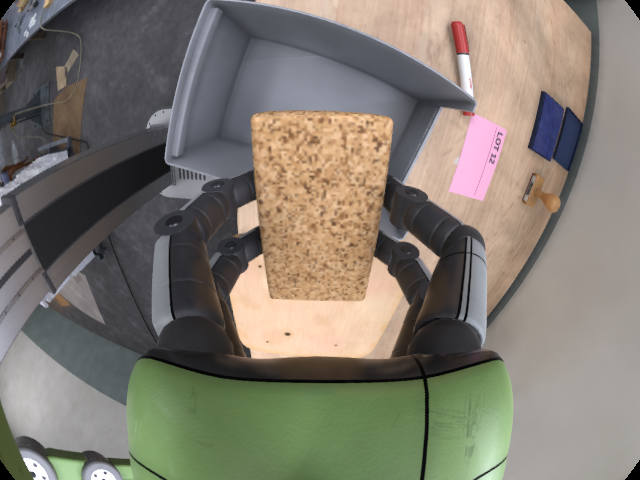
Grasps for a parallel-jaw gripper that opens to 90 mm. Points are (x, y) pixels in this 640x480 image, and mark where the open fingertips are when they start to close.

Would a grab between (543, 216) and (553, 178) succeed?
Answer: Yes

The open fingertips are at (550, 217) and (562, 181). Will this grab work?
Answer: No

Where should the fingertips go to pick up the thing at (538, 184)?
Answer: [[545, 180], [546, 214]]

